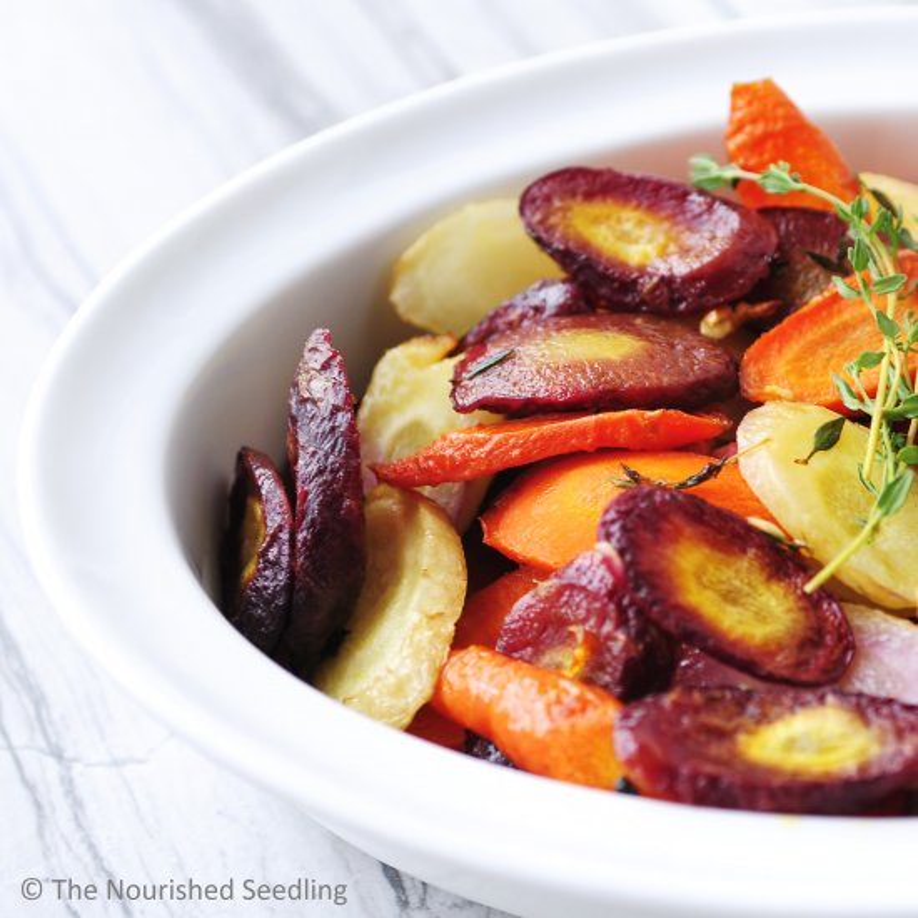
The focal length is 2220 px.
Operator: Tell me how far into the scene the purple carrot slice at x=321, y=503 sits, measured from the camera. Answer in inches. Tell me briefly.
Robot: Roughly 12.9 in.
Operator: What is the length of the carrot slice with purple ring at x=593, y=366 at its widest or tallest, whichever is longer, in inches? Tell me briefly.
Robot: Best guess, 1.7 in.
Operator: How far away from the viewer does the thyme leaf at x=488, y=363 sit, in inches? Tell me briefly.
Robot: Around 13.8 in.
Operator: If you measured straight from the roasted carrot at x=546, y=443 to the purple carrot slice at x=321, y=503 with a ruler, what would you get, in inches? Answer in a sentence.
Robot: It comes to 1.4 in.
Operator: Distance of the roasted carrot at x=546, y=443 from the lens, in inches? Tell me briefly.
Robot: 13.1 in from the camera.
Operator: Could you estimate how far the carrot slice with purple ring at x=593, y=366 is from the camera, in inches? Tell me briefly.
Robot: 13.4 in from the camera.
